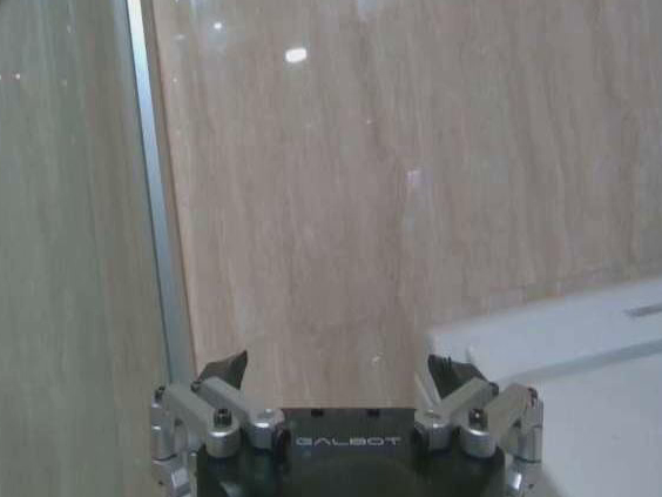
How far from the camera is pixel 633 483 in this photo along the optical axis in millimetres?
236

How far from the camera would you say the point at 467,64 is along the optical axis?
0.66 meters

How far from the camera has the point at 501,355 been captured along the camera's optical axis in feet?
1.22

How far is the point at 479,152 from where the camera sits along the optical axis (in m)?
0.65

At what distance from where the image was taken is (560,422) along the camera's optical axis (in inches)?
11.36

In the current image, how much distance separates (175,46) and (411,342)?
0.56 metres

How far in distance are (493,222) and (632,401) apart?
1.256 feet

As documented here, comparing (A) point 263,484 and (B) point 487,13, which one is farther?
(B) point 487,13

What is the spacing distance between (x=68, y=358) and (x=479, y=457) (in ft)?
2.33

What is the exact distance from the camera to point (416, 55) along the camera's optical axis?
661 millimetres

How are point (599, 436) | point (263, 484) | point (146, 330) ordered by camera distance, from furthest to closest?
1. point (146, 330)
2. point (599, 436)
3. point (263, 484)

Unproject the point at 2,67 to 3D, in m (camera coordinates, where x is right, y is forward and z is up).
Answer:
(-0.576, 0.652, 0.238)

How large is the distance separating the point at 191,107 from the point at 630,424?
2.157 feet

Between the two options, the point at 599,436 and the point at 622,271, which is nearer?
the point at 599,436

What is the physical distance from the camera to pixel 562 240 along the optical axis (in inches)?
25.25

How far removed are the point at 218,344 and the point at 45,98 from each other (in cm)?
44.4

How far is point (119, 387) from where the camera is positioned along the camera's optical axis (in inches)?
25.06

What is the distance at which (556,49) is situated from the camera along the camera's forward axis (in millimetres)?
658

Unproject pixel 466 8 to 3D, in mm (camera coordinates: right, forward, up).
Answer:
(236, 664, 314)

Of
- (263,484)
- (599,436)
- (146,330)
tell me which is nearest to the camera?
(263,484)

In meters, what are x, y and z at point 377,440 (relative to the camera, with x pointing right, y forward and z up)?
(0.014, 0.115, -0.043)

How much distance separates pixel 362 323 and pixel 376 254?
0.09m
